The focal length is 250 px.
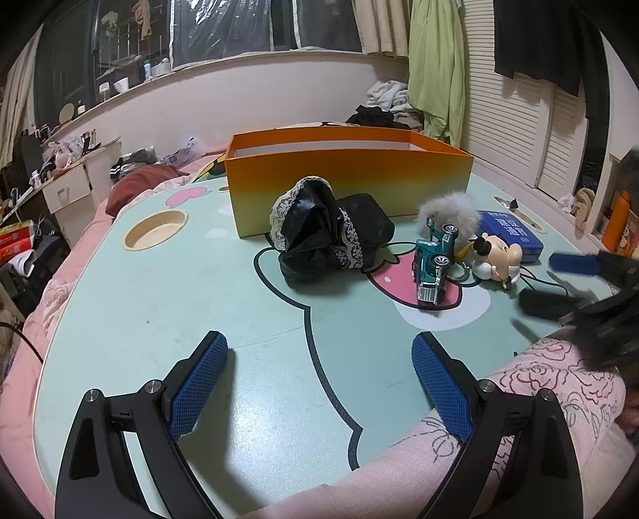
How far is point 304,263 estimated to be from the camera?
0.470ft

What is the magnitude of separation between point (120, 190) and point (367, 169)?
0.90m

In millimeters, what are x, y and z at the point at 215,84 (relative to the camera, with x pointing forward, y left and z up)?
(916, 533, 975)

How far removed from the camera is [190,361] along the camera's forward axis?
8.5 centimetres

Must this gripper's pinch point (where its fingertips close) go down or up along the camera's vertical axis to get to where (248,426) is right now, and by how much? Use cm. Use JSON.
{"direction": "down", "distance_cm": 3.2}

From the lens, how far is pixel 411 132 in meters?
0.26

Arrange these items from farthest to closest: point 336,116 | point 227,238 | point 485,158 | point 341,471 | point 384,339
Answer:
point 336,116 > point 485,158 > point 227,238 > point 384,339 > point 341,471

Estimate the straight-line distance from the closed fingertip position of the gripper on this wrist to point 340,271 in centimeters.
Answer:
4.9

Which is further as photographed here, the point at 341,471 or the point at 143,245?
the point at 143,245

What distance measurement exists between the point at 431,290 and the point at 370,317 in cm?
4.0

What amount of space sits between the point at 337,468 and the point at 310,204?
0.12 meters

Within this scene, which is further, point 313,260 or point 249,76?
point 249,76

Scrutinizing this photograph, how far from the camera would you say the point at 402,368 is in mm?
109

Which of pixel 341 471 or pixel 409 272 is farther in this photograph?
pixel 409 272

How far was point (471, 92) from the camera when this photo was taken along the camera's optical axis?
0.72 metres

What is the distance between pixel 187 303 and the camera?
139 mm

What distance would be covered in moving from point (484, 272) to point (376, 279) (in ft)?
0.26

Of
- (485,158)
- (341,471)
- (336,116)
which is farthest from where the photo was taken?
(336,116)

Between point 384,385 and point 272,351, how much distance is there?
2.23 inches

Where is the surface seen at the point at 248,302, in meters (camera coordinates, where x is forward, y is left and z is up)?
(0.140, 0.041, -0.018)

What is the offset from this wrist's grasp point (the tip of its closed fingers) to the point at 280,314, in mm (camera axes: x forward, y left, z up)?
(4, 21, 11)

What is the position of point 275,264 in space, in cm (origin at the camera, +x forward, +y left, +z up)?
(16.6, 2.9, 0.5)

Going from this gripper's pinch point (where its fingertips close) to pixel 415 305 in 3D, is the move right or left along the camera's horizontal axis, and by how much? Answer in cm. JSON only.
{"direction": "right", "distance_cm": 5.9}

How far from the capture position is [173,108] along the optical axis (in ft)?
3.03

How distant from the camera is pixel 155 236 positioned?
21.4cm

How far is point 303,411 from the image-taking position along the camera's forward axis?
0.313 ft

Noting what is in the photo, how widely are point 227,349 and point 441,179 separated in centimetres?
21.2
